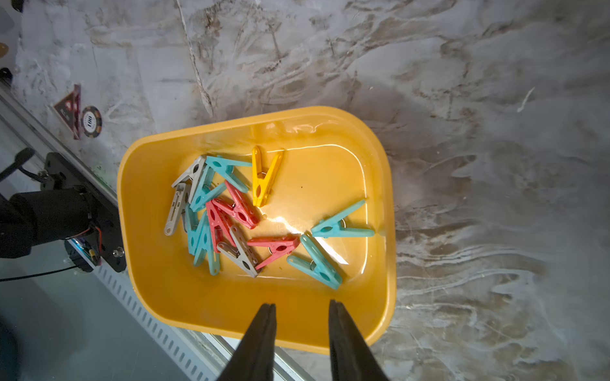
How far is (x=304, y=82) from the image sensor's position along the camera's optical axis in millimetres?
210

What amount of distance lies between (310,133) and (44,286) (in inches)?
21.40

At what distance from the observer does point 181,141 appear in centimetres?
19.4

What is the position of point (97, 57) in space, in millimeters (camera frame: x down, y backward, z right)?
(-166, -288, -277)

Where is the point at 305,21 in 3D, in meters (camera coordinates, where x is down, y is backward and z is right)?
(-0.146, -0.203, 0.000)

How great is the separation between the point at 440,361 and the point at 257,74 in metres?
0.31

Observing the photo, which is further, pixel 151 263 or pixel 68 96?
pixel 68 96

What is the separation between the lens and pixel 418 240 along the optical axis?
19.3 cm

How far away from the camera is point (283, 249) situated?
22.0cm

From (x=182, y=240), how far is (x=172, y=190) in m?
0.06

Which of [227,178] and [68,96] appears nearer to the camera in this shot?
[227,178]

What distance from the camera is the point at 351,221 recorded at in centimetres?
20.7

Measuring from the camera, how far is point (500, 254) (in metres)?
0.18

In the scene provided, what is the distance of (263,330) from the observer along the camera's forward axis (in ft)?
0.25

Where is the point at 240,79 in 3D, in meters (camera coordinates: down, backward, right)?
(-0.109, -0.229, -0.069)

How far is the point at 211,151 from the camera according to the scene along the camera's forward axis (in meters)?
0.24

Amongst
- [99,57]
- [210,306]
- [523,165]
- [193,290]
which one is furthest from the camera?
[99,57]

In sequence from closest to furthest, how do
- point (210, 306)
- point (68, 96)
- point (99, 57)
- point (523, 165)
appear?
point (523, 165) → point (210, 306) → point (99, 57) → point (68, 96)

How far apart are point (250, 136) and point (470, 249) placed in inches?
8.14

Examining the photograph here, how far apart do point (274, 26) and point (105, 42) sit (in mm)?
242

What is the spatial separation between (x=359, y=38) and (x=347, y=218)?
150mm

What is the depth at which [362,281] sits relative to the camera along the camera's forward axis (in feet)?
0.67
